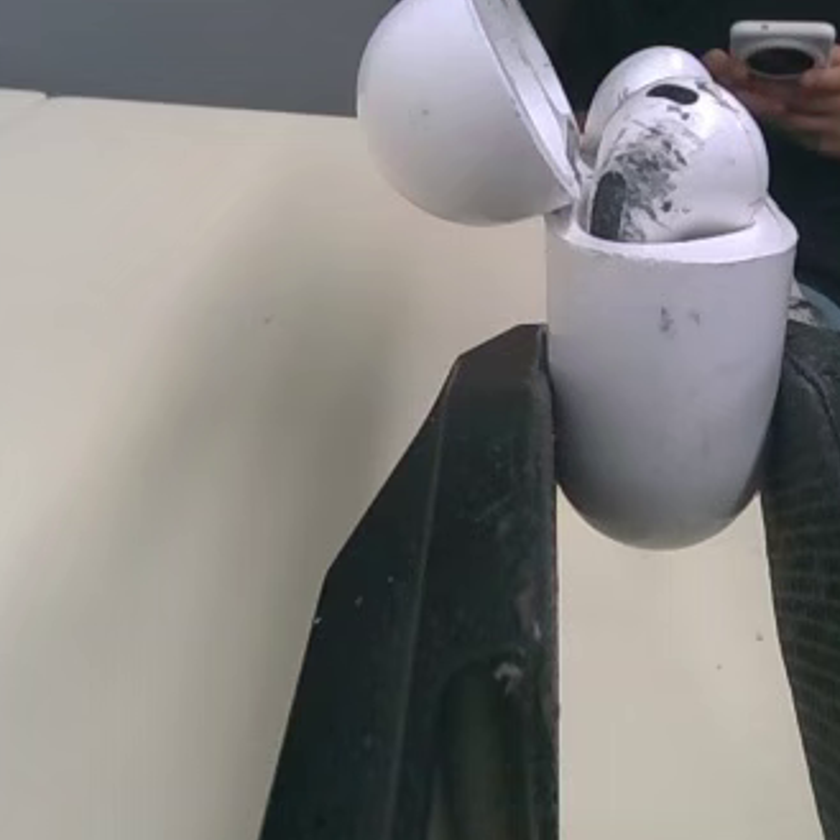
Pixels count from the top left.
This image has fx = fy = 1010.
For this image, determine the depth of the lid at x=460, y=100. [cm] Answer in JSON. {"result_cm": 7.4}
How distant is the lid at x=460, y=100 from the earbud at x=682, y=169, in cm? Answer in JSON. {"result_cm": 1.7}
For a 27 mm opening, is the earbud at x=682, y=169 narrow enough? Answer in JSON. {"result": true}
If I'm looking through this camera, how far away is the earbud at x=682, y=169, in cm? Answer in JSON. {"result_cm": 7.6}
